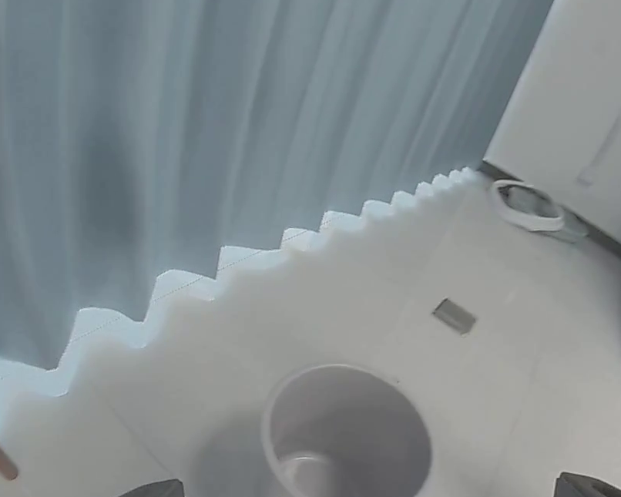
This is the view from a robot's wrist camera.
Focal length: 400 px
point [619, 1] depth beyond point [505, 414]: 67.5 centimeters
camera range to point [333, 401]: 57.5 centimeters
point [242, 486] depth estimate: 58.5 centimeters
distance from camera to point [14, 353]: 60.2 centimeters
